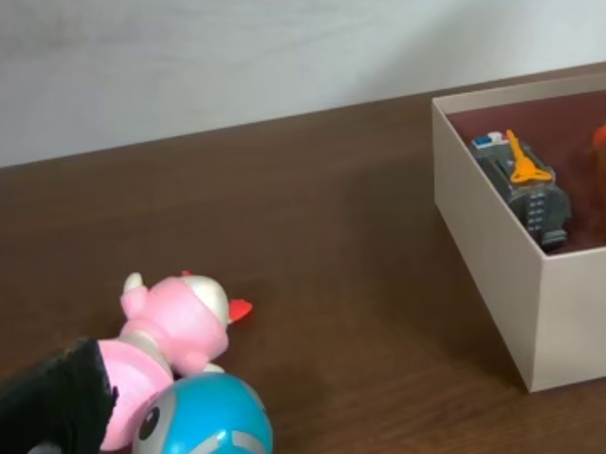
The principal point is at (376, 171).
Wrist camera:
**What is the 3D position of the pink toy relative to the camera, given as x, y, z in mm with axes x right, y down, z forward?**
-108, 79, 304

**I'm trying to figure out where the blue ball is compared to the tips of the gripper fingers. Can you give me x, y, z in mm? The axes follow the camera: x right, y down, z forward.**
-69, 72, 125

